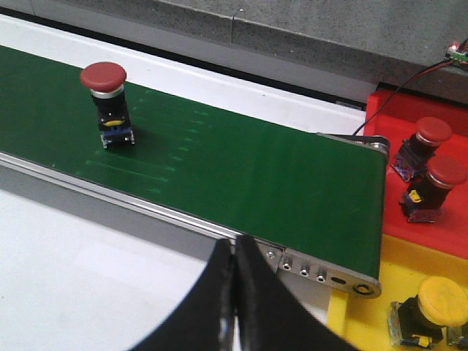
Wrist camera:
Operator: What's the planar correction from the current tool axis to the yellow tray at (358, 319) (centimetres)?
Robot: right 11.1 / down 17.4
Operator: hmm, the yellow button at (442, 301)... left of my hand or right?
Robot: right
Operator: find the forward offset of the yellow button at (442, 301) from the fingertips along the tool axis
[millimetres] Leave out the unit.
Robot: 117
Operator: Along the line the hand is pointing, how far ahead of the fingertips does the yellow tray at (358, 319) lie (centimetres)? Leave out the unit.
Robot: 16.2
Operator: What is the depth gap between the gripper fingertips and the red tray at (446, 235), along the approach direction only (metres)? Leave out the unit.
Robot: 0.249
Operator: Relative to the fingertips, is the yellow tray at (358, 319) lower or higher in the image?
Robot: lower
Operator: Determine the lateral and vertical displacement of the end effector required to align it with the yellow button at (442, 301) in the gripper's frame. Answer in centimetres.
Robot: right 15.0 / down 11.4
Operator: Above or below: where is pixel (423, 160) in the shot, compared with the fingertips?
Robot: above
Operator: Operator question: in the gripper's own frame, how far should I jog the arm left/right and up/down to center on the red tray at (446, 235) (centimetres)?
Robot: right 22.9 / down 13.8
